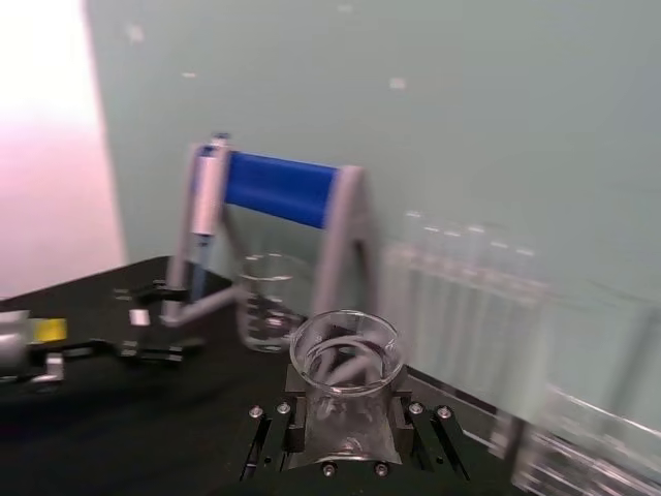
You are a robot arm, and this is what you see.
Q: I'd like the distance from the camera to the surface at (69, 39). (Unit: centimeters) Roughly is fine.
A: 86cm
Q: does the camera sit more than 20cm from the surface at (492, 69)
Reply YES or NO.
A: YES
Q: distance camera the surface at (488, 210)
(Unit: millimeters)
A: 427mm
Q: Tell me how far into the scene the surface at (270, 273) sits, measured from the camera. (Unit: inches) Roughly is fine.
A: 24in
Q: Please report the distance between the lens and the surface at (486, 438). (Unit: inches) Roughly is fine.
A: 17in
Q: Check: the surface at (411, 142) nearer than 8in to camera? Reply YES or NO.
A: NO
